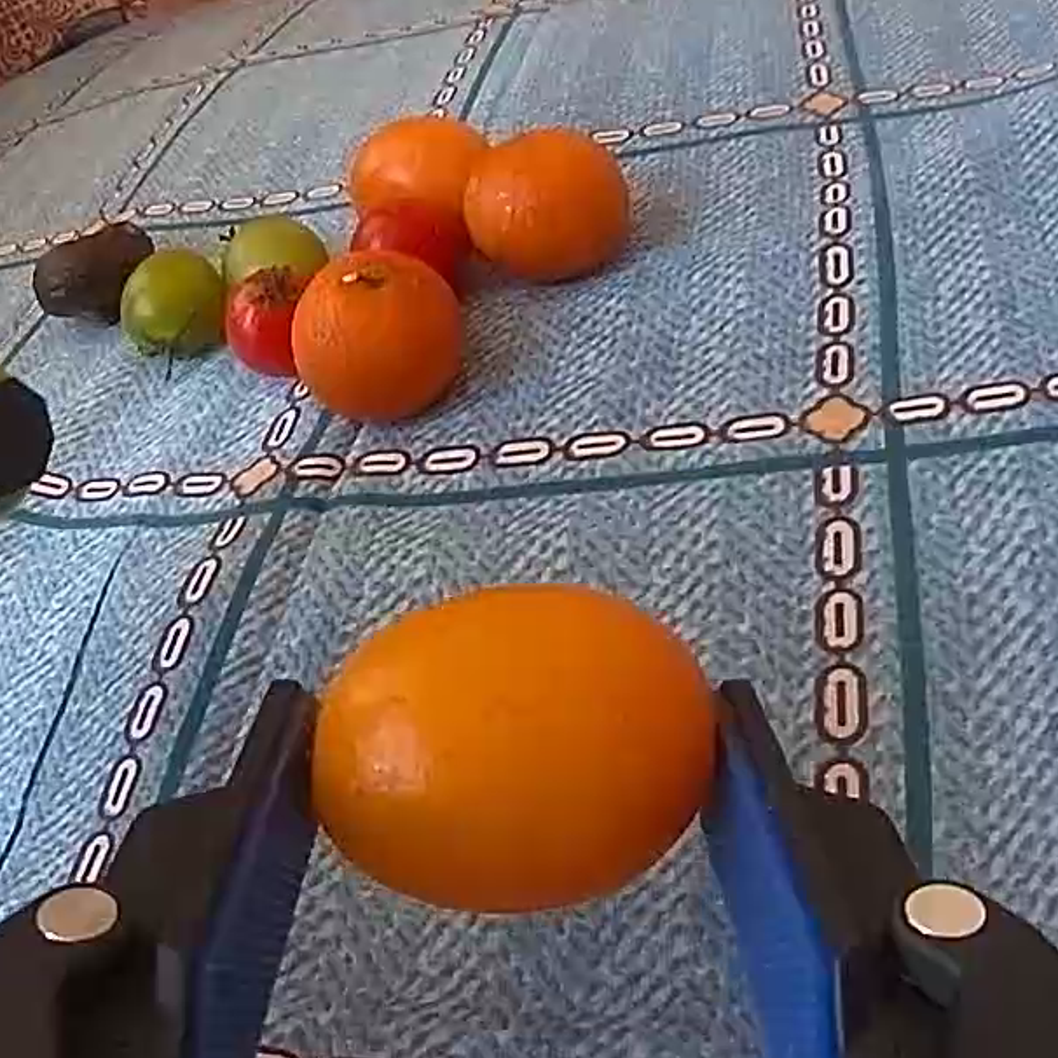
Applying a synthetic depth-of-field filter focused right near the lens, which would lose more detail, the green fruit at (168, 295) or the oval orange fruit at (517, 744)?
The green fruit
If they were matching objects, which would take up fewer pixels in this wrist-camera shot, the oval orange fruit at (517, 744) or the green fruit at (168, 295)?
The green fruit
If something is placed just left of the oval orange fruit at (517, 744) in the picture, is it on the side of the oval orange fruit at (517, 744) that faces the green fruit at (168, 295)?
Yes
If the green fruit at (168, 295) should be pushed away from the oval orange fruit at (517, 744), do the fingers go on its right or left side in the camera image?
Right
